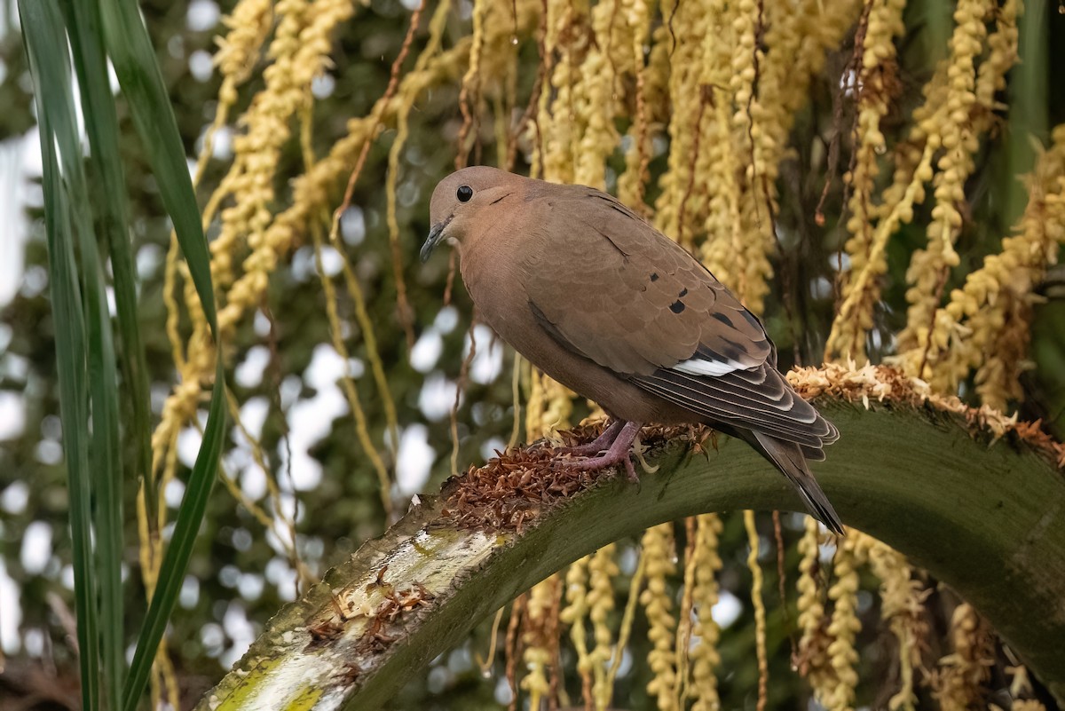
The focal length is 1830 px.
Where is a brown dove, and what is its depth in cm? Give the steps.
Location: (622, 320)
Endpoints: (440, 183), (840, 522)
Size in pixels = sqrt((840 - 440)^2 + (522 - 183)^2) = 524 px
True size: about 26.0 cm
Depth = focal length * true size / size in pixels = 1830 * 26.0 / 524 = 90.8 cm
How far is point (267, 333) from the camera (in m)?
1.242
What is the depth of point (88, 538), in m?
0.552
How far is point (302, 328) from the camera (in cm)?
126.9
